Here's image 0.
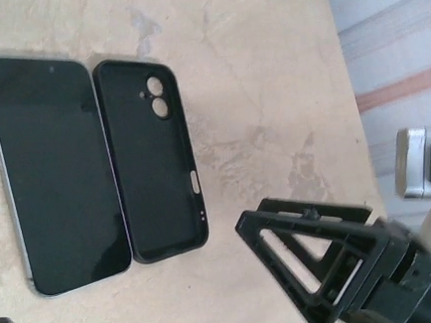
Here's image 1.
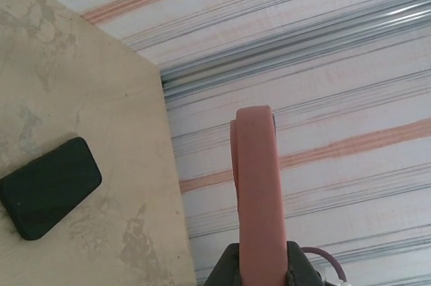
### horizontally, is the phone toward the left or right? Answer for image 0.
left

